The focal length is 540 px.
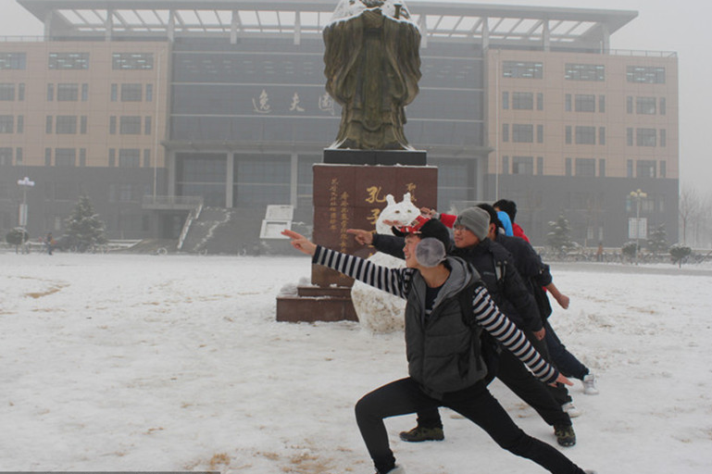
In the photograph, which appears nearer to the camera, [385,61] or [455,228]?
[455,228]

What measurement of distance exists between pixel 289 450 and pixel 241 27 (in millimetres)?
45799

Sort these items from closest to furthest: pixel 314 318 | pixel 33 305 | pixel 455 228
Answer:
pixel 455 228, pixel 314 318, pixel 33 305

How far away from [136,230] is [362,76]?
38.4 meters

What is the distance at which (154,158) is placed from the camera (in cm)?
4180

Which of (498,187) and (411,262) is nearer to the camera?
(411,262)

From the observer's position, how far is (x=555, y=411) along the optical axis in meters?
3.07

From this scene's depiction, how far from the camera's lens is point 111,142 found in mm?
41854

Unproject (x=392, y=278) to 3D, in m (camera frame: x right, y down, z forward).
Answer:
(0.18, 0.21, 2.72)

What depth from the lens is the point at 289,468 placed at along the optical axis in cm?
279

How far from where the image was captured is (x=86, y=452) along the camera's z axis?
293cm

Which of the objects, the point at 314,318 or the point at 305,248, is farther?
the point at 314,318

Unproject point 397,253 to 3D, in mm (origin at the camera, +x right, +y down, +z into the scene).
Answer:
(218, 85, 2850)

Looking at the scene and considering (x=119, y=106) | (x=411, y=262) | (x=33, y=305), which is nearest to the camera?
(x=411, y=262)

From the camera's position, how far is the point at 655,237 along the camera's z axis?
35.4m

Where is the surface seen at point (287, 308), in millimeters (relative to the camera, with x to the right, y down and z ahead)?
(-862, 900, 6770)

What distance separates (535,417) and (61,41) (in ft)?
162

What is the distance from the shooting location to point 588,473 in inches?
98.6

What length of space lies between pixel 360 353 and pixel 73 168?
4338cm

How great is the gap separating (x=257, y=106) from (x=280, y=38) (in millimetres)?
6060

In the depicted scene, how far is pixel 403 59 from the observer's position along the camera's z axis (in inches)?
321

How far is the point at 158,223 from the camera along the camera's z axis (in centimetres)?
4136

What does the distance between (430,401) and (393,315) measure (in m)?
3.30
